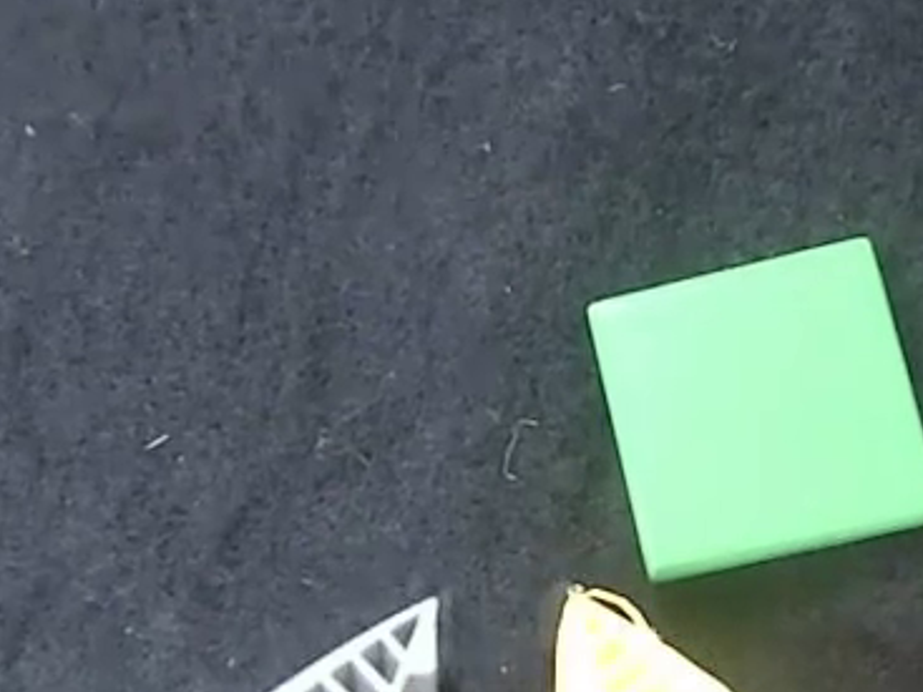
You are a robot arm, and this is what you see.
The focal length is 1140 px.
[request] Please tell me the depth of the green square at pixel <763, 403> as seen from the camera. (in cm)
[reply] Roughly 13.6cm from the viewpoint.
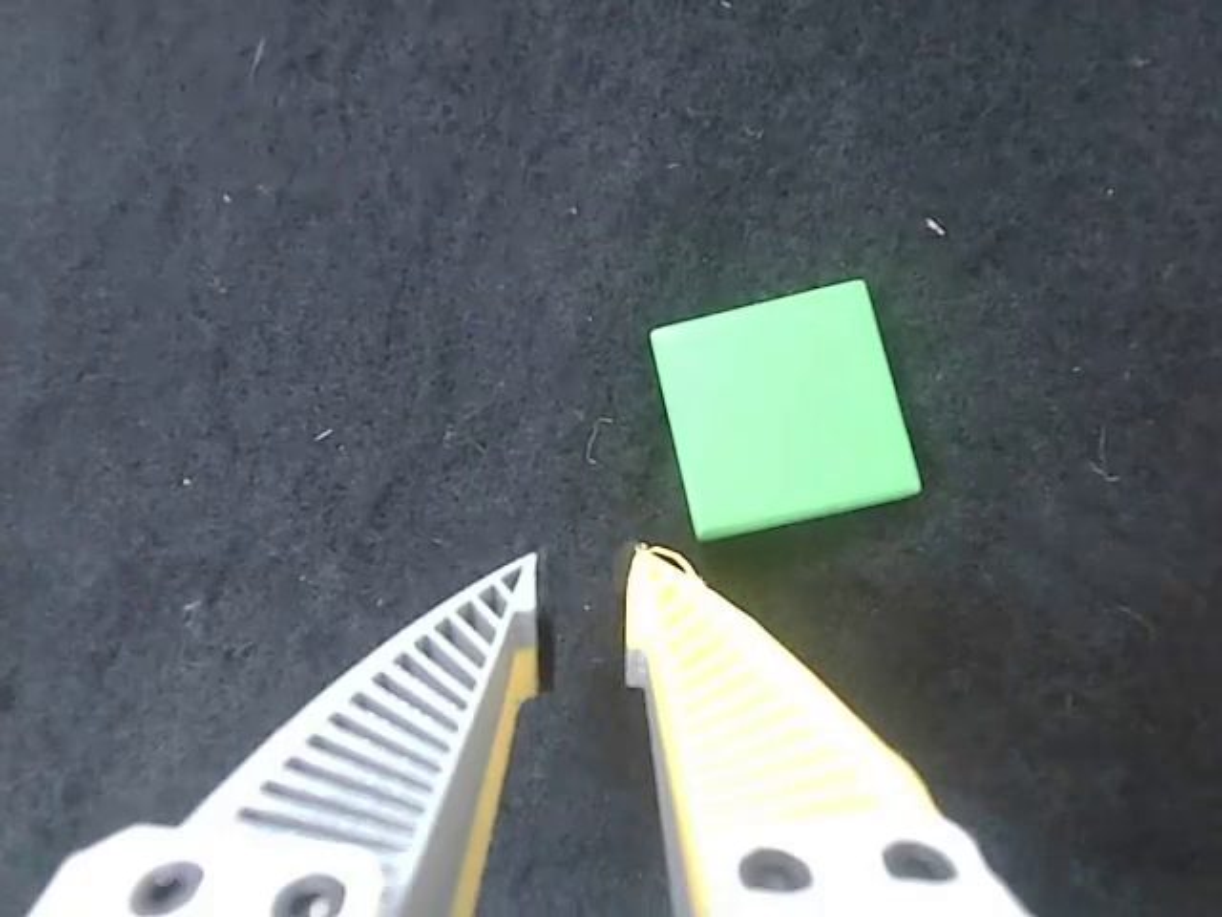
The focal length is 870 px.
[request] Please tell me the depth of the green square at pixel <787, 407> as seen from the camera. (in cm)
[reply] Roughly 13.5cm from the viewpoint.
